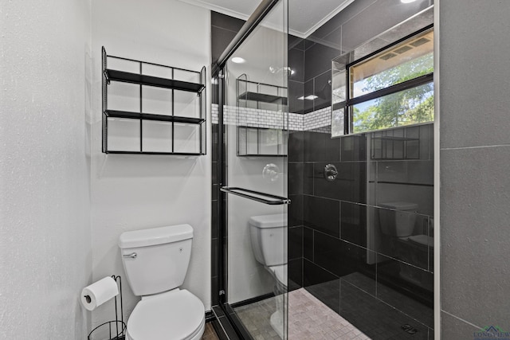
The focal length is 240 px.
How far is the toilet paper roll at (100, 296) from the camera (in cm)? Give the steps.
Opposite edges: (81, 304), (117, 283)
Real size ≈ 20.8 cm
Apparent size = √((117 - 81)² + (304 - 283)²) = 42 px
Distance from the camera = focal length · real size / apparent size = 240 · 20.8 / 42 = 118.9 cm
